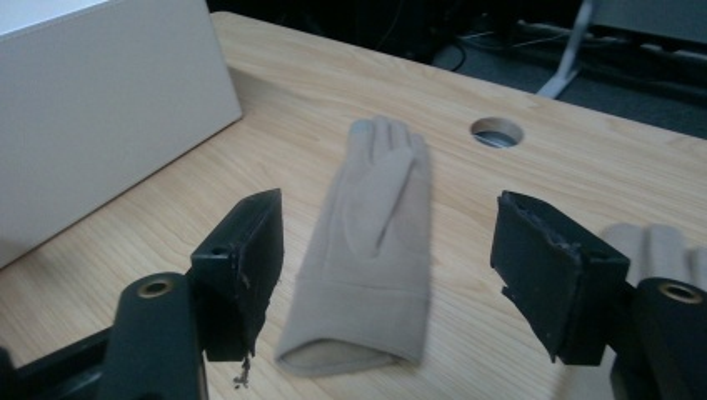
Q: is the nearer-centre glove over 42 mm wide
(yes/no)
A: yes
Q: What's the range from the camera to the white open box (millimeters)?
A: roughly 283 mm
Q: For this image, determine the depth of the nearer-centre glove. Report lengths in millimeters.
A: roughly 270 mm
